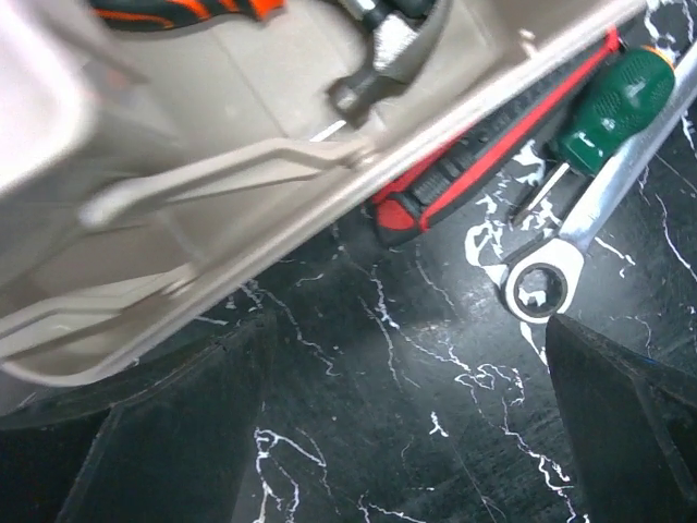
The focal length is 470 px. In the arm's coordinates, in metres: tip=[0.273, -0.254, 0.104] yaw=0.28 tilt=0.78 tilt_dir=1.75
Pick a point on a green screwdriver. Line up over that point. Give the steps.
Green screwdriver: pixel (631, 87)
Where the gripper would land: (394, 282)
Offset right in the picture ≈ 0.103 m
Offset up in the picture ≈ 0.090 m
Picture right, in the arm's axes = (cos(yaw), sin(yaw)) = (cos(0.28), sin(0.28)) = (0.961, 0.276)
Picture up, in the arm's axes = (-sin(yaw), cos(yaw)) = (-0.276, 0.961)
Move = offset right · picture right + offset up · picture up = 0.103 · (0.961, 0.276) + 0.090 · (-0.276, 0.961) = (0.074, 0.115) m
Target = tip + move = (0.273, -0.254) + (0.074, 0.115) = (0.347, -0.139) m
Length of the move = √(0.074² + 0.115²) = 0.137 m
Lined up to begin with (within 0.02 m)? 0.137 ≥ 0.02, so no
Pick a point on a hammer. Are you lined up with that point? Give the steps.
Hammer: pixel (403, 40)
Where the gripper would land: (394, 282)
Offset right in the picture ≈ 0.003 m
Offset up in the picture ≈ 0.108 m
Picture right, in the arm's axes = (cos(yaw), sin(yaw)) = (cos(0.28), sin(0.28)) = (0.961, 0.276)
Picture up, in the arm's axes = (-sin(yaw), cos(yaw)) = (-0.276, 0.961)
Move = offset right · picture right + offset up · picture up = 0.003 · (0.961, 0.276) + 0.108 · (-0.276, 0.961) = (-0.027, 0.105) m
Target = tip + move = (0.273, -0.254) + (-0.027, 0.105) = (0.246, -0.149) m
Length of the move = √((-0.027)² + 0.105²) = 0.108 m
Lined up (within 0.02 m)? 0.108 ≥ 0.02, so no
